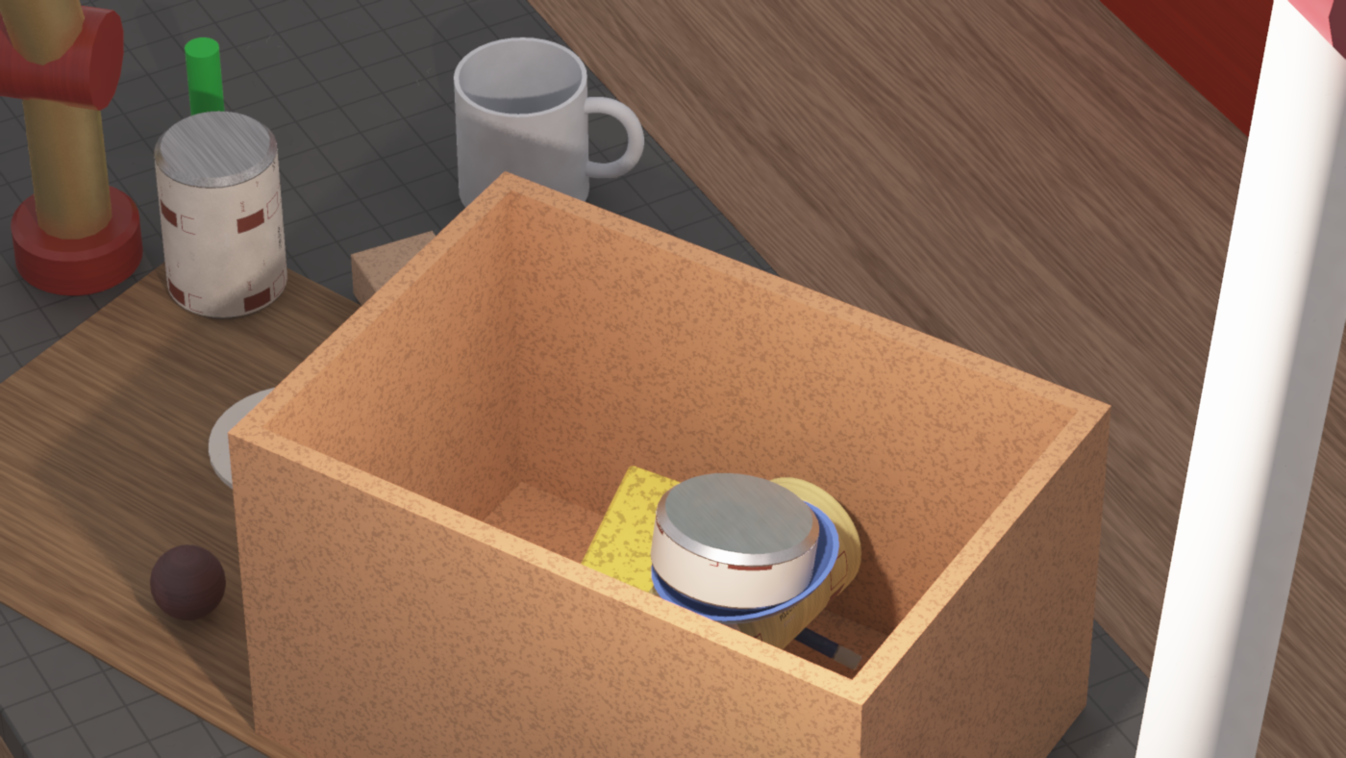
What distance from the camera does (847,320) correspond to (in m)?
2.31

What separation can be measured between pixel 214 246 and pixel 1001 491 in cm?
55.8

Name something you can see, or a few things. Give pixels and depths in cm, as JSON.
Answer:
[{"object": "can", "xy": [221, 214], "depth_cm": 260.4}, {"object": "mug", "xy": [532, 119], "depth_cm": 267.7}]

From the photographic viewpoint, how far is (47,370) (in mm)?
2625

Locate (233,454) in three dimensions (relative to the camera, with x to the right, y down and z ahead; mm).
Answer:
(-229, 39, 2256)

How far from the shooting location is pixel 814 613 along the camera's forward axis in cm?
233.5

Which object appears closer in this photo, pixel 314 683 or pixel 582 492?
pixel 314 683

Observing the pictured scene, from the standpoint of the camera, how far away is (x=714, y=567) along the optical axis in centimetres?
220.9

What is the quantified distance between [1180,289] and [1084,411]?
152.1 centimetres

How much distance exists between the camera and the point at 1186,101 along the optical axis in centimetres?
396.5

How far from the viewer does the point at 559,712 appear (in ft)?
7.31

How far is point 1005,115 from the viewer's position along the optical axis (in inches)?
155.48

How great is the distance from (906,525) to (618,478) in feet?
0.64

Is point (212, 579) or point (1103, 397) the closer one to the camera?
point (212, 579)

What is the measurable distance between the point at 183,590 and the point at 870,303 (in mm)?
1401

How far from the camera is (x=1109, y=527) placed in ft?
11.57

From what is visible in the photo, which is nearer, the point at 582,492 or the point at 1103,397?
the point at 582,492

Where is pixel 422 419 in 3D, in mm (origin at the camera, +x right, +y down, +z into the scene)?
(-139, 23, 2406)
